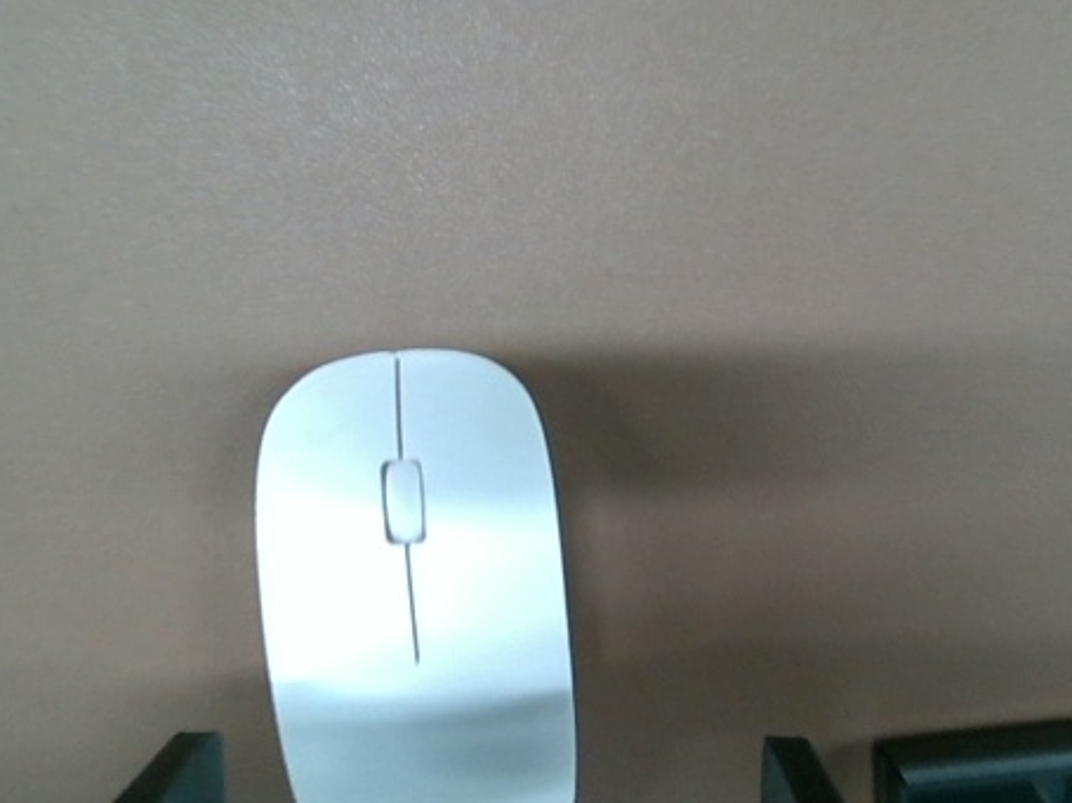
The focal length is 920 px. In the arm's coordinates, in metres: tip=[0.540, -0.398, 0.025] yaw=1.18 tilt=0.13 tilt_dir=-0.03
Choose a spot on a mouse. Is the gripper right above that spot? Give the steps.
Mouse: pixel (415, 606)
Going straight down, the gripper lands at: (495, 709)
Gap right in the image ≈ -0.015 m
Gap up in the image ≈ 0.022 m
Image right, in the arm's axes = (cos(yaw), sin(yaw)) = (cos(1.18), sin(1.18)) = (0.381, 0.925)
Image up, in the arm's axes = (-sin(yaw), cos(yaw)) = (-0.925, 0.381)
Move = gap right * image right + gap up * image up = -0.015 * (0.381, 0.925) + 0.022 * (-0.925, 0.381) = (-0.026, -0.005) m
Target = tip + move = (0.540, -0.398) + (-0.026, -0.005) = (0.514, -0.403) m
Length of the move = sqrt((-0.026)^2 + (-0.005)^2) = 0.026 m
Lined up (within 0.02 m)? 0.026 >= 0.02, so no
